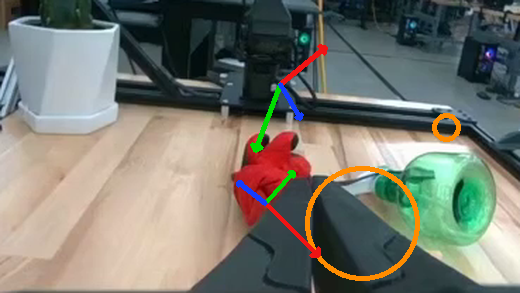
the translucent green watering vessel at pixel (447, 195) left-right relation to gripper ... right
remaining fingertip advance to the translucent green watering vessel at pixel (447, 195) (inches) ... 10.7
